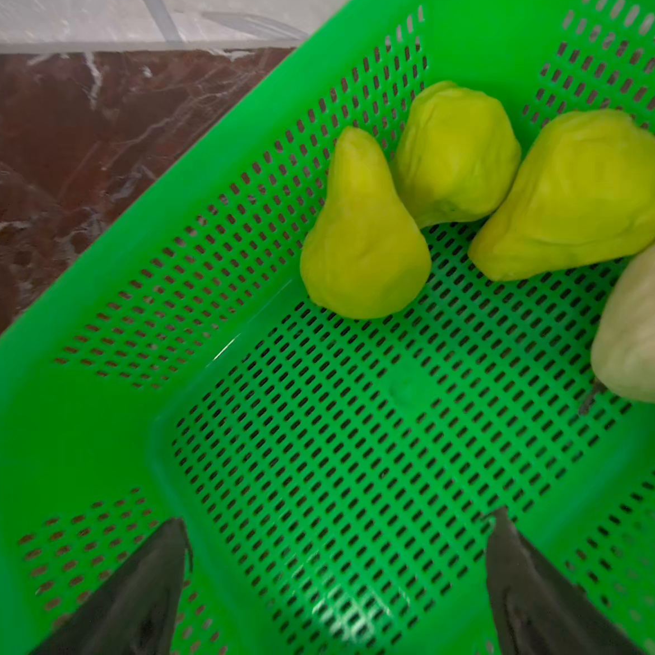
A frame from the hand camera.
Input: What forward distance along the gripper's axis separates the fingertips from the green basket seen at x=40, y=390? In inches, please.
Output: 3.4
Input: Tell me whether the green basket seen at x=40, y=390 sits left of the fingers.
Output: yes
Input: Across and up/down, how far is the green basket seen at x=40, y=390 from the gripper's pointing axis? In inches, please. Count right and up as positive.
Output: [-5.7, -0.9]
